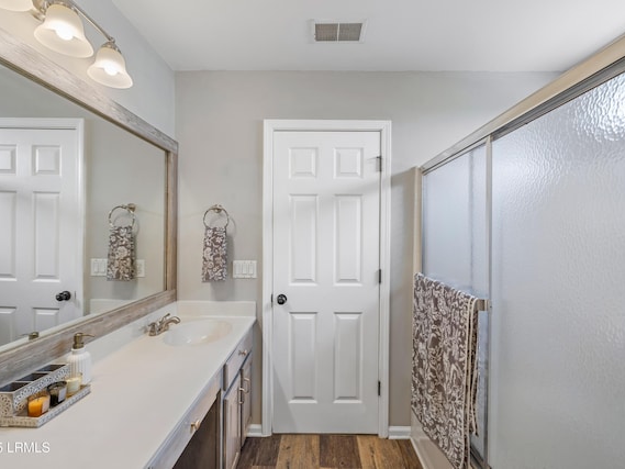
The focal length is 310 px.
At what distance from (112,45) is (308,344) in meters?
1.95

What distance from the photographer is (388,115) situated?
2181mm

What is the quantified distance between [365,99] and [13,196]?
1941mm

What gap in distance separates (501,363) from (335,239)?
3.95 feet

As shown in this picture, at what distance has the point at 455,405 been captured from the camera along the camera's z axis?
4.57 feet

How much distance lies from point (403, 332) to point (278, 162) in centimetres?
146

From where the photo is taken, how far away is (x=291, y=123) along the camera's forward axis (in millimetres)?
2157

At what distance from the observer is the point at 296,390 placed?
7.18 feet

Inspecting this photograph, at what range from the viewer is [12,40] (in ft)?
3.40

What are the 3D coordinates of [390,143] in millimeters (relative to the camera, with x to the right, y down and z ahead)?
(537, -627, 2163)

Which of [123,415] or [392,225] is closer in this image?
[123,415]

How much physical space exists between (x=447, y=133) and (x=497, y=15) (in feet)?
2.31

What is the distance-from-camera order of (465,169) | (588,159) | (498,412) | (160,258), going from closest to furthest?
1. (588,159)
2. (498,412)
3. (465,169)
4. (160,258)

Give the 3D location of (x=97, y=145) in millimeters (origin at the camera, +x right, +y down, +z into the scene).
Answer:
(-988, -408, 1452)

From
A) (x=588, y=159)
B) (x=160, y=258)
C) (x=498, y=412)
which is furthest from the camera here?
(x=160, y=258)

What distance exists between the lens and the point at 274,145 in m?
2.17

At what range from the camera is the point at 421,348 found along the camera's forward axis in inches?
72.3

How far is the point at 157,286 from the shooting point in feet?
6.58

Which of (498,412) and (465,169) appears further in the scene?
(465,169)

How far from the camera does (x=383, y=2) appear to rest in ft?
5.06

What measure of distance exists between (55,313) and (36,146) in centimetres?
64

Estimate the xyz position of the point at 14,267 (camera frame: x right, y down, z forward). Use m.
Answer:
(-1.03, 0.11, 1.10)

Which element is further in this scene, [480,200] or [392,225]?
[392,225]
